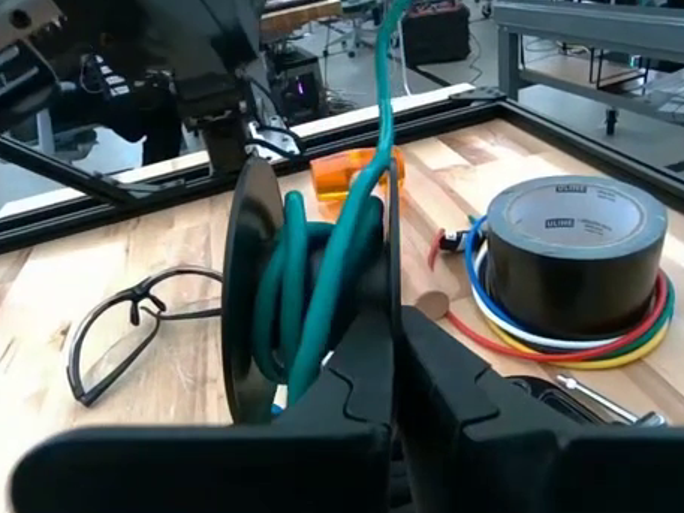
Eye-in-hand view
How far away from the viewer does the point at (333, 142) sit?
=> 66.4 centimetres
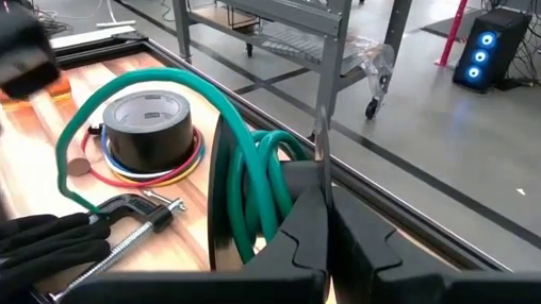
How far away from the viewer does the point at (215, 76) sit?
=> 246.1 centimetres
